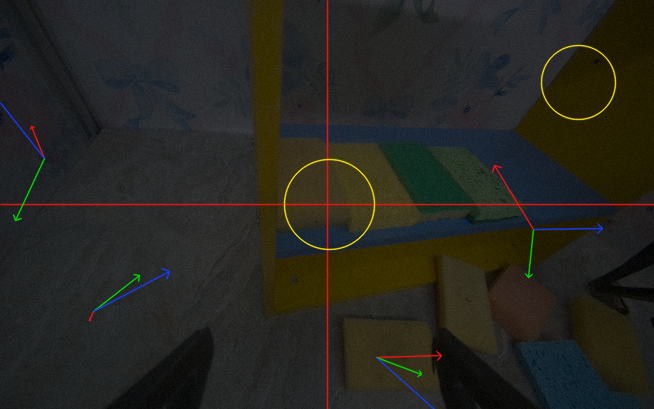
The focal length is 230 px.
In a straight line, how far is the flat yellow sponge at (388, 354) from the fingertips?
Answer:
22.2 cm
